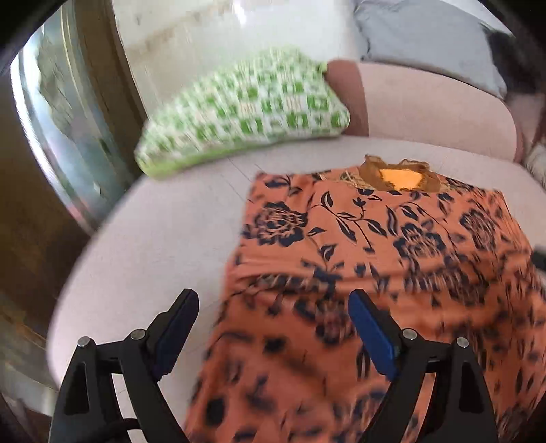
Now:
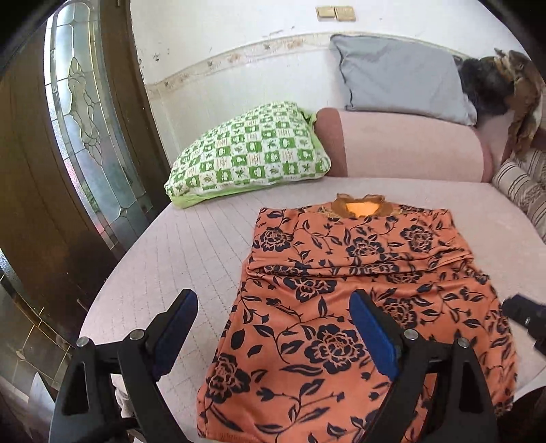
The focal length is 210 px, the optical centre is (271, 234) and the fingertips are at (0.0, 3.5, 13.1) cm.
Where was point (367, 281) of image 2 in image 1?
[431, 306]
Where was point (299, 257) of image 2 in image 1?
[320, 258]
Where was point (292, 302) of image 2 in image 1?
[310, 349]
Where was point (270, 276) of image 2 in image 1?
[271, 294]
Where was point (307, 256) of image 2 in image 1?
[334, 254]
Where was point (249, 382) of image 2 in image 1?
out of view
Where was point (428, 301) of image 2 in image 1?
[499, 332]
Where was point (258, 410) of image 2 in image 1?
out of view
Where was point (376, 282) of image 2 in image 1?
[443, 306]
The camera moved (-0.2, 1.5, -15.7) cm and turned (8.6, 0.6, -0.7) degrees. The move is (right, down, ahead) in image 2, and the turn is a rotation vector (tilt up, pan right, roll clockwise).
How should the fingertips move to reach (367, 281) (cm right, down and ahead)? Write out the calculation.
In image 1: (431, 306)
Lens distortion: too large to triangulate
Depth by eye ~ 28.6 cm
Right of the camera ~ 14.3 cm
Down from the camera ~ 7.1 cm
Offset = (right, down, depth) - fingertips = (14.3, 7.1, 28.6) - (0.0, 3.5, 13.1) = (14.3, 3.6, 15.5) cm
Would the fingertips close on that exact spot? no
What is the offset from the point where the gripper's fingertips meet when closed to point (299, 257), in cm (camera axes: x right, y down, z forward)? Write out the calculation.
In image 1: (320, 258)
Lens distortion: small
Without the rotation = (320, 258) rotated by (-8.6, -0.6, 0.7) degrees = (319, 291)
Parallax in y = 291 - 257 = 34 px
Pixels from centre = 291 - 234 = 57 px
Depth = (focal length * move down - pixels from centre * move ahead) / parallax = (210 * 1.5 - 57 * (-15.7)) / 34 = (315 - (-894.9)) / 34 = 1209.9 / 34 = 35.6 cm
Right of the camera = (x - centre x) * depth / focal length = (299 - 271) * 35.6 / 210 = 4.7 cm
Down from the camera = (y - centre y) * depth / focal length = (257 - 234) * 35.6 / 210 = 3.9 cm
Offset = (right, down, depth) - fingertips = (4.7, 3.9, 35.6) - (0.0, 3.5, 13.1) = (4.7, 0.4, 22.5) cm
Would the fingertips close on that exact spot? no
